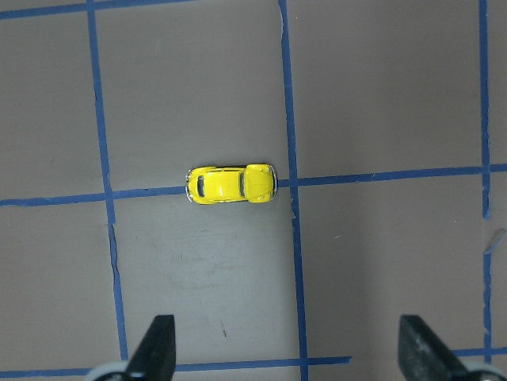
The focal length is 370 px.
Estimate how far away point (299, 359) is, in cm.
49.0
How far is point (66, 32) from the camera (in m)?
0.461
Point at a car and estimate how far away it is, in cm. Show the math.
Position in the image: (250, 182)
Edges: (186, 185), (276, 182)
Apparent span = √((276 − 186)² + (185 − 182)²) = 90 px
Actual span ≈ 11.3 cm
Distance from the camera = focal length × actual span ÷ apparent span = 370 × 11.3 ÷ 90 = 46.5 cm
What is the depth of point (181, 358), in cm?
49.5
